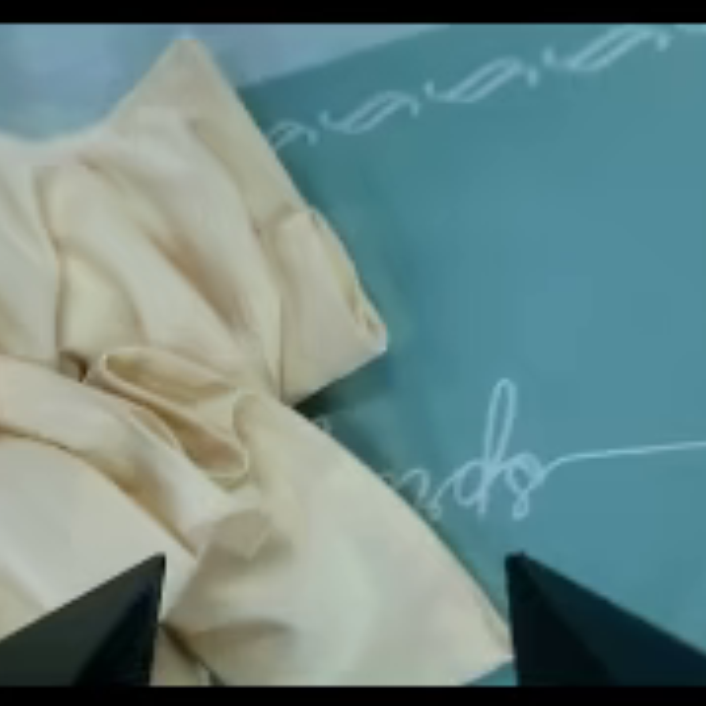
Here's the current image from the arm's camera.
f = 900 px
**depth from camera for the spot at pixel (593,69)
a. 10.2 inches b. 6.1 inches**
a

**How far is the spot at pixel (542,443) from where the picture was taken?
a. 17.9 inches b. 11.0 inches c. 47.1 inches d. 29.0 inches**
b

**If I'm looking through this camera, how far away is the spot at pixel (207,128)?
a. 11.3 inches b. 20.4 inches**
a

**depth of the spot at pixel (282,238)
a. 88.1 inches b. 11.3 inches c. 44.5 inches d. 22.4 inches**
b

